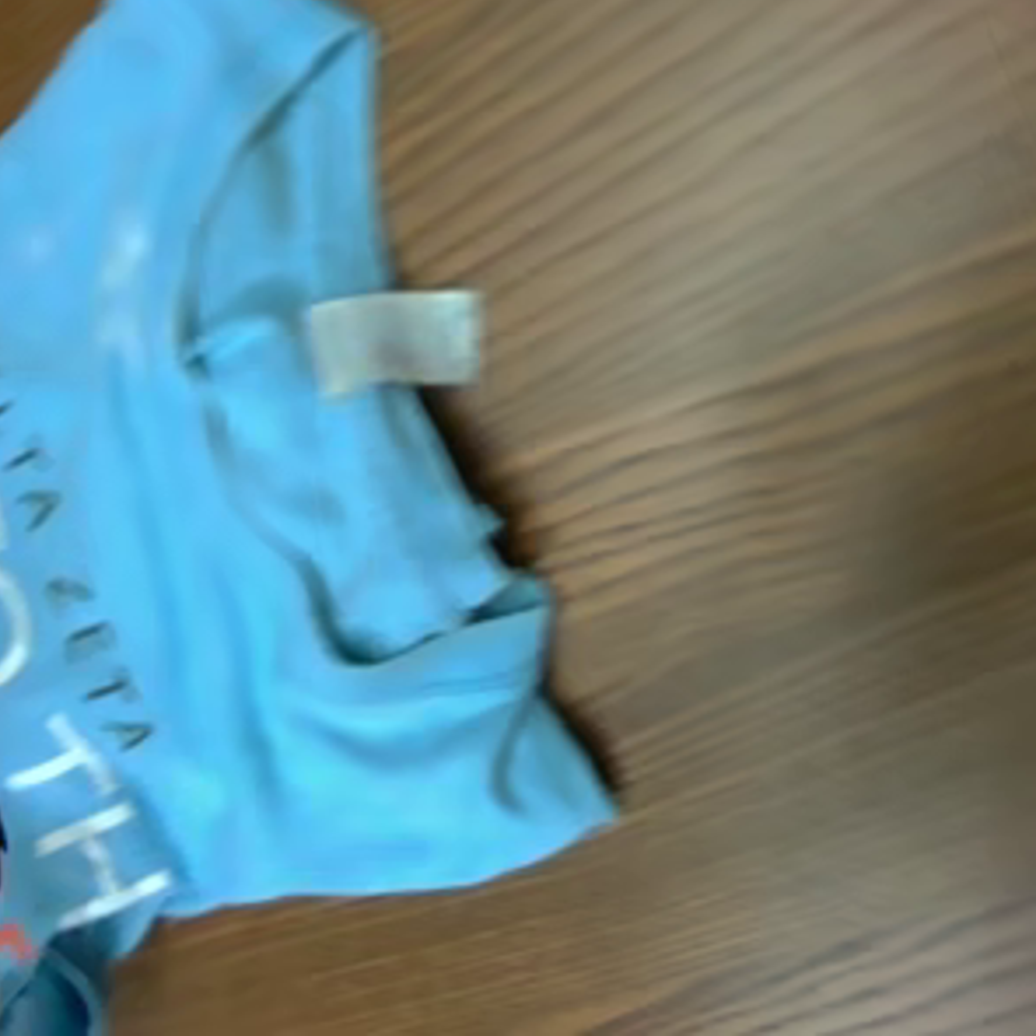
In the picture, does the path from the light blue T-shirt at x=180, y=603 to the small white tag at x=390, y=337 go down or up?
1: up
2: down
Answer: 1
Someone wants to drag the light blue T-shirt at x=180, y=603 to the small white tag at x=390, y=337. Do they drag it right or left in the picture?
1: left
2: right
Answer: 2
Would the small white tag at x=390, y=337 turn out too wide for fingers spreading to 11 mm?
1: Yes
2: No
Answer: 1
